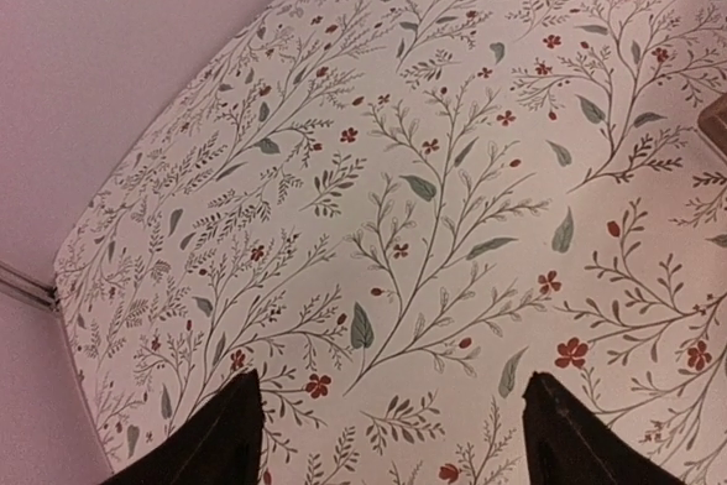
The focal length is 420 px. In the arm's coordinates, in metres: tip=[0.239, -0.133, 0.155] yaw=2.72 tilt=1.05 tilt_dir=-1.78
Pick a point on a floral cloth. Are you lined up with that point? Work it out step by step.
Floral cloth: at (438, 184)
Where the gripper would land if lowered vertically: (486, 407)
Error right in the image ~ -0.022 m
Error up in the image ~ 0.157 m
Image right, in the arm's axes = (cos(yaw), sin(yaw)) = (cos(2.72), sin(2.72)) = (-0.912, 0.409)
Image up, in the arm's axes = (-sin(yaw), cos(yaw)) = (-0.409, -0.912)
Move = error right * image right + error up * image up = -0.022 * (-0.912, 0.409) + 0.157 * (-0.409, -0.912) = (-0.044, -0.152) m
Target = tip + move = (0.239, -0.133) + (-0.044, -0.152) = (0.195, -0.285) m
Distance to move = sqrt((-0.044)**2 + (-0.152)**2) = 0.158 m
Lined up (within 0.02 m)? 0.158 >= 0.02, so no
